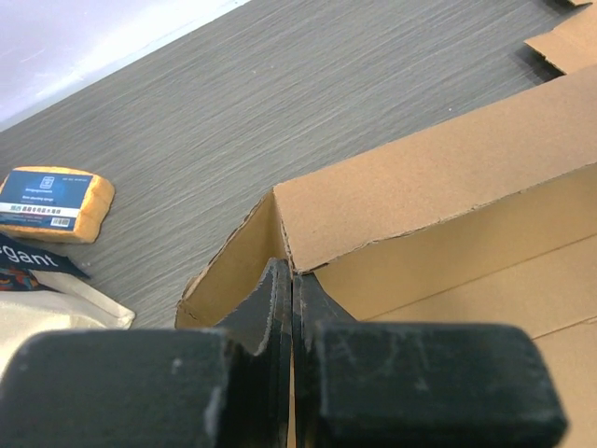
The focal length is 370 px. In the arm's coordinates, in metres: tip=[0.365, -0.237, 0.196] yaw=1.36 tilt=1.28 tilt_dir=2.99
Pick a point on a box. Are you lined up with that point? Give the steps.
Box: pixel (510, 226)
Where the gripper would land if it went straight down: (291, 270)
Gap right in the picture ≈ 0.135 m
Gap up in the picture ≈ 0.057 m
Picture right, in the arm's axes = (cos(yaw), sin(yaw)) = (cos(1.36), sin(1.36)) = (0.209, 0.978)
Picture up, in the arm's axes = (-sin(yaw), cos(yaw)) = (-0.978, 0.209)
Move = gap right × picture right + gap up × picture up = 0.135 × (0.209, 0.978) + 0.057 × (-0.978, 0.209) = (-0.028, 0.144) m
Target = tip + move = (0.365, -0.237) + (-0.028, 0.144) = (0.337, -0.093) m
Length of the move = √((-0.028)² + 0.144²) = 0.147 m
Lined up (within 0.02 m)? 0.147 ≥ 0.02, so no
